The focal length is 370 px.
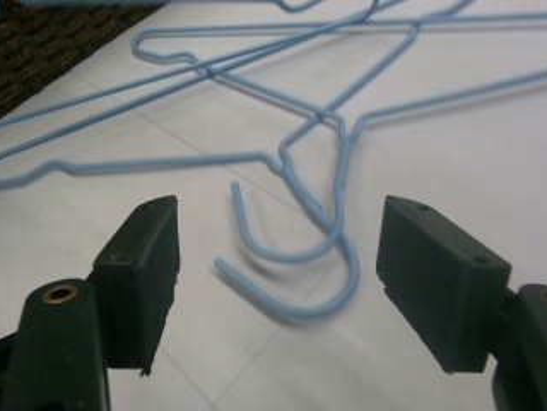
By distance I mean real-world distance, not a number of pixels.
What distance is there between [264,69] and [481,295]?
9.13 inches

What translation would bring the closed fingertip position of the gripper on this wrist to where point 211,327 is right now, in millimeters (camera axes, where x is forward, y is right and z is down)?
(50, -28, 48)

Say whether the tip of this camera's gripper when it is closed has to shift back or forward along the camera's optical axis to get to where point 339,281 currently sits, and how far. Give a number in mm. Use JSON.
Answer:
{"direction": "forward", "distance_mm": 55}

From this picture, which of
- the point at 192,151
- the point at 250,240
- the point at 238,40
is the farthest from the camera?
the point at 238,40

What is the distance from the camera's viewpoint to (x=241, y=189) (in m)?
0.206

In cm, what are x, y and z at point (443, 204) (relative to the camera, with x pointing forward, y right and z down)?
(18.3, 8.1, 0.0)

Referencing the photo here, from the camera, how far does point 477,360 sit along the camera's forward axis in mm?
75

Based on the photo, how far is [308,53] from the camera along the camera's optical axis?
27.0 centimetres

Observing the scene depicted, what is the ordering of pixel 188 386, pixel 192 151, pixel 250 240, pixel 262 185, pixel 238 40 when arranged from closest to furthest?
pixel 188 386 < pixel 250 240 < pixel 262 185 < pixel 192 151 < pixel 238 40

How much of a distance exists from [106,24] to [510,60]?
311 millimetres

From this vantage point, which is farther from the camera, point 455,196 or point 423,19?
point 423,19

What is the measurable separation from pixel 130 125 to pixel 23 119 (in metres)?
0.101

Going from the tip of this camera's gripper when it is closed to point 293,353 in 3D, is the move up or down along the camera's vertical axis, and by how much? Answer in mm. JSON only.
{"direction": "down", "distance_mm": 54}

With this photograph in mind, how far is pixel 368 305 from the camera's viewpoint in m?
0.160

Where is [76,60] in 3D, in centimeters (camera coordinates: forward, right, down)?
(31.0, -17.2, -12.6)

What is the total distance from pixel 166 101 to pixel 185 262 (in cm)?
13.5

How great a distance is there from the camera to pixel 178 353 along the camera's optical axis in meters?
0.158

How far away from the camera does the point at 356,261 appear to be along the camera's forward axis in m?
0.170

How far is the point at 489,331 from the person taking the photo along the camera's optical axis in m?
0.072

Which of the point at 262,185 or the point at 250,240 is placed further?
the point at 262,185

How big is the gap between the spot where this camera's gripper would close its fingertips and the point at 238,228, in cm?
8.1

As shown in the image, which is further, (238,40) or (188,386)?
(238,40)

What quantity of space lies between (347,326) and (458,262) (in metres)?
0.093

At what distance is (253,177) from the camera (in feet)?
0.689

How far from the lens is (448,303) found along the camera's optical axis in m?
0.075

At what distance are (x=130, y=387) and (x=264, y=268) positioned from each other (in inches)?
3.03

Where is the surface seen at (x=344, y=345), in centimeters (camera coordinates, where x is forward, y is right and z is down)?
(15.2, 2.8, 5.6)
